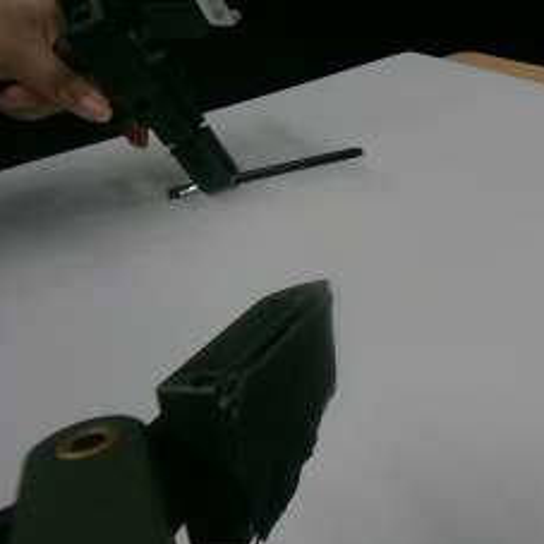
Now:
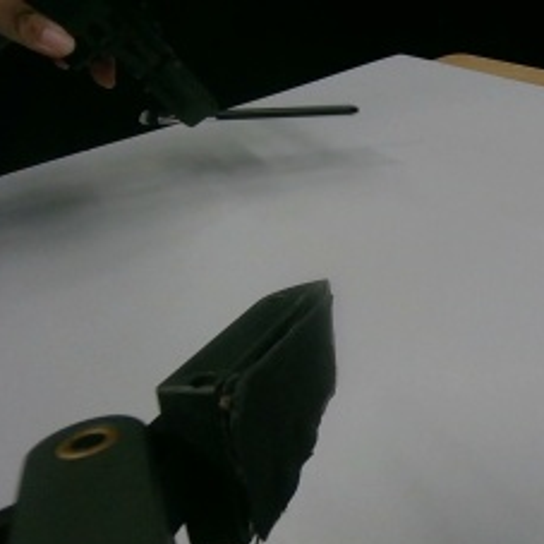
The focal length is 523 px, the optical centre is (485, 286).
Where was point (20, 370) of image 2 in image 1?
[31, 360]
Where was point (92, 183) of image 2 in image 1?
[102, 176]
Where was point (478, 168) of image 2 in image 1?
[486, 167]
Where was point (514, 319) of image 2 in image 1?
[521, 318]
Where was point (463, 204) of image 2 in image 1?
[472, 203]
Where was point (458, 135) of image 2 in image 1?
[467, 133]
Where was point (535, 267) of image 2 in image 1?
[543, 266]
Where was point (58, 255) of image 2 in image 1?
[69, 247]
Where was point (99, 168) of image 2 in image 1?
[109, 162]
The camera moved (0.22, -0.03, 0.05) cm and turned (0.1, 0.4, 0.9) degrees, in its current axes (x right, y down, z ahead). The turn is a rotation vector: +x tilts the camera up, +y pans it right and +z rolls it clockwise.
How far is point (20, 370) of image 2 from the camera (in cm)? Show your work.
In image 1: (31, 360)
Lens distortion: too large to triangulate
Depth ~ 26.2 cm
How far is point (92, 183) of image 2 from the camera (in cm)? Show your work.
In image 1: (102, 176)
Lens distortion: small
Corrected for the turn = (102, 176) rotated by (-0.1, -0.4, -0.9) degrees = (95, 182)
Disparity in x = 95 - 92 = 3 px, too small to triangulate
Depth ~ 43.8 cm
